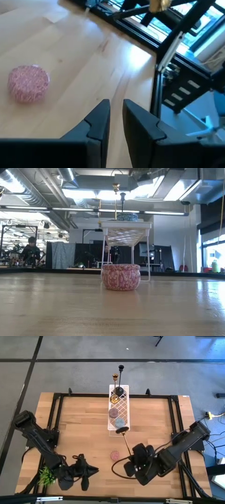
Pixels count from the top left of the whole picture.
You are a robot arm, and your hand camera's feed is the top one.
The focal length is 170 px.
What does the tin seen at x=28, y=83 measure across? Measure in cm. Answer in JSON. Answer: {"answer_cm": 6.2}
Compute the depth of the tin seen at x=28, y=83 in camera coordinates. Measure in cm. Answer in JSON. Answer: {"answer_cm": 26.3}
